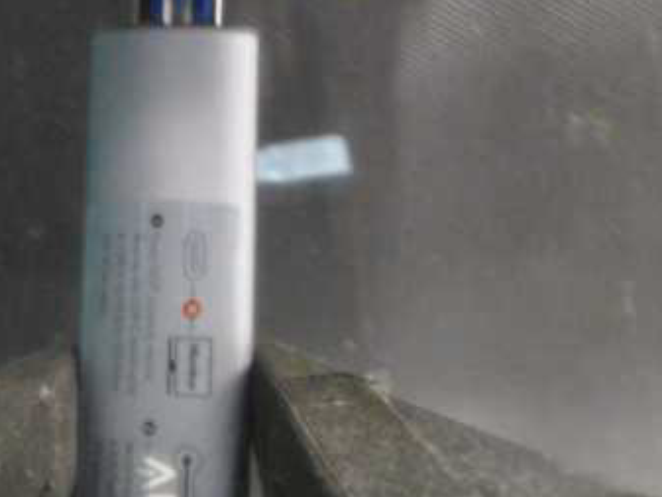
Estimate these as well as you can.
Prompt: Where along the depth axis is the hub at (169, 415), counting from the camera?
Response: ~145 mm

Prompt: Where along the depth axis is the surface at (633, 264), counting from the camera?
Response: ~173 mm

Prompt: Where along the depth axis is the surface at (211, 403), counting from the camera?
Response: ~146 mm

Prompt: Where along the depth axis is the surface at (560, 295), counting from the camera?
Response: ~173 mm

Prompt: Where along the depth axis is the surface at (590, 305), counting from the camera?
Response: ~173 mm

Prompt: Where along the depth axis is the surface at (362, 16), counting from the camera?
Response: ~171 mm

